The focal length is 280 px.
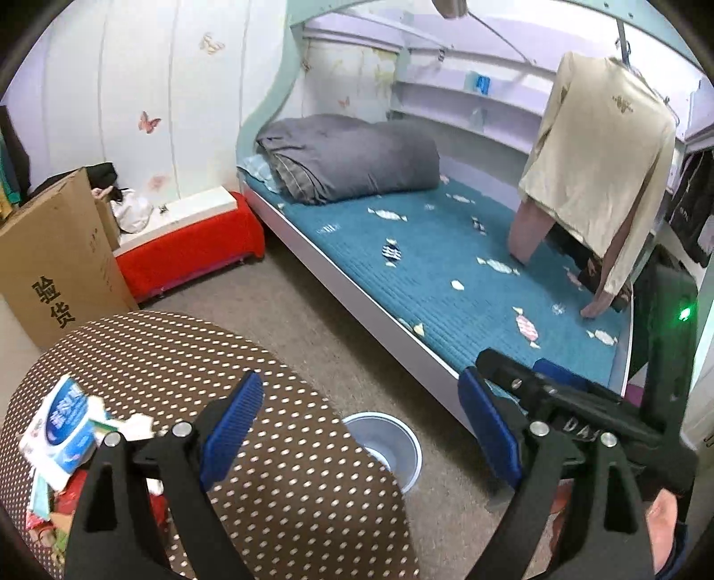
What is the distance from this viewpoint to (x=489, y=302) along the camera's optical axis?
0.765m

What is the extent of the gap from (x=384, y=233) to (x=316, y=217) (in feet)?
0.904

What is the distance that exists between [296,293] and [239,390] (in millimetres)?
1257

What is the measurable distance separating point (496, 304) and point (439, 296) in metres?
0.192

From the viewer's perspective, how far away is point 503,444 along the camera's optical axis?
0.222ft

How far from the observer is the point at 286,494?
0.166 meters

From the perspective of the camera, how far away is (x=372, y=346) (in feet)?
3.732

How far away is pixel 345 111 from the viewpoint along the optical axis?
152.3 centimetres

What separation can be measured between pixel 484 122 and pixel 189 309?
75.05 inches

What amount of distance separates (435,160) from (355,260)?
0.902m

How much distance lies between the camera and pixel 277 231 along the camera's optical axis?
1192mm

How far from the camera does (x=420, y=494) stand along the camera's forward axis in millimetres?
708

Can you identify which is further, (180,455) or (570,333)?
(570,333)

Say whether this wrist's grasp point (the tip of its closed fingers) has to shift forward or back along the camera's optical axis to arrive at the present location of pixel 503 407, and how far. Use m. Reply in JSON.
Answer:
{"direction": "back", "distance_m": 0.050}

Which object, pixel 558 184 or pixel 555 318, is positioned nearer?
pixel 558 184

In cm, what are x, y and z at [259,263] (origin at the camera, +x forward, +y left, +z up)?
(146.5, 55.3, 19.0)

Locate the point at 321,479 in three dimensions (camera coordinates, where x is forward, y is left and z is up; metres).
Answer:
(0.178, 0.029, -0.142)

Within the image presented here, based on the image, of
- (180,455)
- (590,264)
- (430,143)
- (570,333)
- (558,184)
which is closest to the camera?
(180,455)

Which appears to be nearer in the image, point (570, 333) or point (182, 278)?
point (570, 333)

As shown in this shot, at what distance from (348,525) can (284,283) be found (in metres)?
1.296

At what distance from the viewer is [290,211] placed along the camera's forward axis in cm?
107.7

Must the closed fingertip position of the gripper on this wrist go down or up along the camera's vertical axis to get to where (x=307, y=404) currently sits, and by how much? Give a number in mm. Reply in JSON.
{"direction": "down", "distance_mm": 59}

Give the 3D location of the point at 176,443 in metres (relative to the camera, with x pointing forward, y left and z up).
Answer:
(0.062, 0.056, -0.045)

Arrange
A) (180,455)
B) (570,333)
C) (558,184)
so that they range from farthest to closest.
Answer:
(570,333), (558,184), (180,455)

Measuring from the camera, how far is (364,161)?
1.117 m

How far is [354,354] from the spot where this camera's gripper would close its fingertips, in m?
0.995

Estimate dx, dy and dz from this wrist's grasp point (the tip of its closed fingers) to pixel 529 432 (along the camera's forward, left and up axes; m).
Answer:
(-0.064, -0.054, -0.008)
